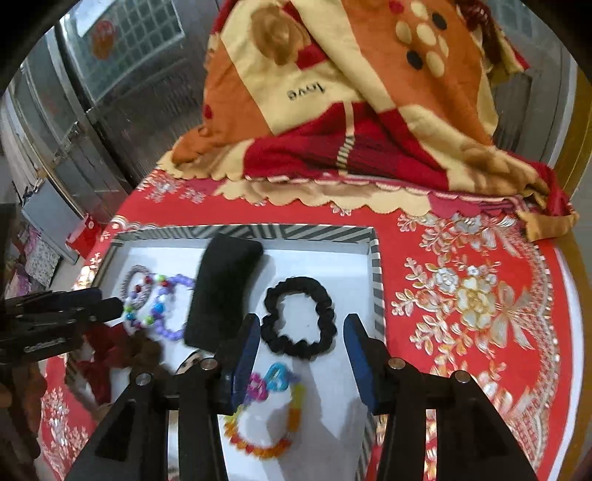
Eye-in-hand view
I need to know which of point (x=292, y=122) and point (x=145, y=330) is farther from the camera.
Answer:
point (x=292, y=122)
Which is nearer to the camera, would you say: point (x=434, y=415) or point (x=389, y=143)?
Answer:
point (x=434, y=415)
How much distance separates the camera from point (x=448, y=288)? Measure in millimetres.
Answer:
174 mm
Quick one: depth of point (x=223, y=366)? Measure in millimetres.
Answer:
77 mm
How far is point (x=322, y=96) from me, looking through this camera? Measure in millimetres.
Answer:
270 mm
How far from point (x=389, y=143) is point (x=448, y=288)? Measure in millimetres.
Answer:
204 mm
